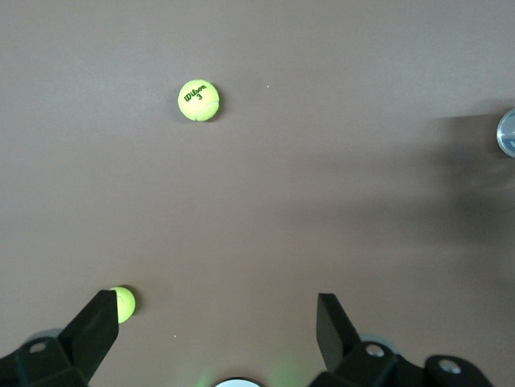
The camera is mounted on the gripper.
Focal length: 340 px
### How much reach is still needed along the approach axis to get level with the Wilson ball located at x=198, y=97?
around 15.9 inches

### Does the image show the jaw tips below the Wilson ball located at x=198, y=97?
yep

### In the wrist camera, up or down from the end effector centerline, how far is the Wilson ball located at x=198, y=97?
up 6.6 inches

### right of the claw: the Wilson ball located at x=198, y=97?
nope

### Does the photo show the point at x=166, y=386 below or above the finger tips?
below

